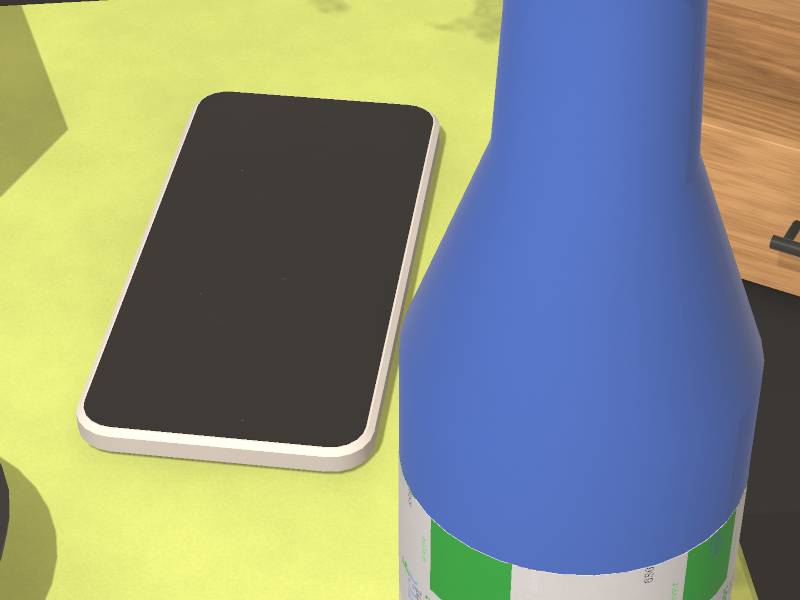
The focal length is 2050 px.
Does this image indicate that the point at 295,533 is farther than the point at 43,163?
No

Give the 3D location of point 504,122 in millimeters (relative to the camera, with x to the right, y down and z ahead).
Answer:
(15, -26, 304)

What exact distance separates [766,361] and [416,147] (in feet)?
3.33

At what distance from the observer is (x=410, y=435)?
337 mm

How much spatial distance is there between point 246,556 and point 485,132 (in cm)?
19.1

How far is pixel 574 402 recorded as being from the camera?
31.2cm

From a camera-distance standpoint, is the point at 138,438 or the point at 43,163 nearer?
the point at 138,438

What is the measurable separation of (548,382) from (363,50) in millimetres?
371

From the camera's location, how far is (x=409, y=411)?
1.098 feet

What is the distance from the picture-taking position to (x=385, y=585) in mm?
484

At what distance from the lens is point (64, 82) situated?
0.65 meters

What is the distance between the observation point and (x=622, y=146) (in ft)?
0.97

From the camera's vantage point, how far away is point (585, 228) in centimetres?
30.3

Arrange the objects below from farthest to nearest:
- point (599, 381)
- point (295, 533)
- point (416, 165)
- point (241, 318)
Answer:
point (416, 165) → point (241, 318) → point (295, 533) → point (599, 381)

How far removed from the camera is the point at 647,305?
1.010ft

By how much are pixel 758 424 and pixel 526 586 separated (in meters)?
1.22

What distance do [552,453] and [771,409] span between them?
1.25 metres

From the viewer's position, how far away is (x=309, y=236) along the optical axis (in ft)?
1.89

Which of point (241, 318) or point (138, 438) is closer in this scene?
point (138, 438)

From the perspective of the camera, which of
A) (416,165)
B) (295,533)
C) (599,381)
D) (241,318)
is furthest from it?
(416,165)

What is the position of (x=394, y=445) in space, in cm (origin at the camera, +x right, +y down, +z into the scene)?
(-0.1, 3.7, 52.2)

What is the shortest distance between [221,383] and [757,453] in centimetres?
102.5

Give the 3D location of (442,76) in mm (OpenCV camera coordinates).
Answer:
(14, -71, 656)
